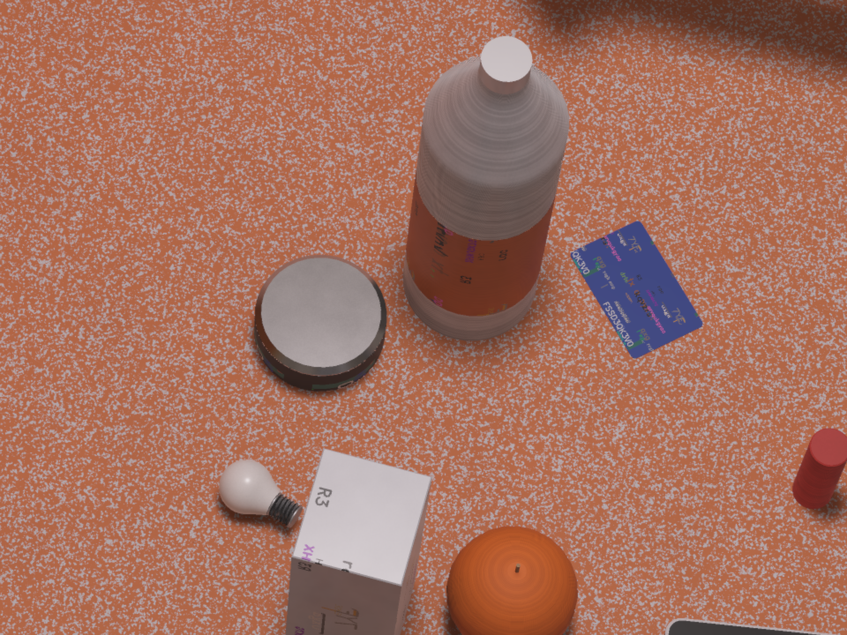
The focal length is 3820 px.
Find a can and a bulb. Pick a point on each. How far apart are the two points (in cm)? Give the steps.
Can: pixel (319, 323), depth ≈ 244.9 cm
Bulb: pixel (256, 493), depth ≈ 240.5 cm
Offset across the image ≈ 11.4 cm
Depth offset = 244.9 - 240.5 = 4.4 cm
Straight-line distance = √(offset across the image² + depth offset²) = √(11.4² + 4.4²) = 12.2 cm
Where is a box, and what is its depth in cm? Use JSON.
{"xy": [356, 549], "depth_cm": 223.1}
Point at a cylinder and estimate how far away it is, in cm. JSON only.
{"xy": [820, 468], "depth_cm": 239.3}
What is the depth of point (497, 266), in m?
2.385
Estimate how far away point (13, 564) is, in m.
2.408
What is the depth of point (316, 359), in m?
2.439
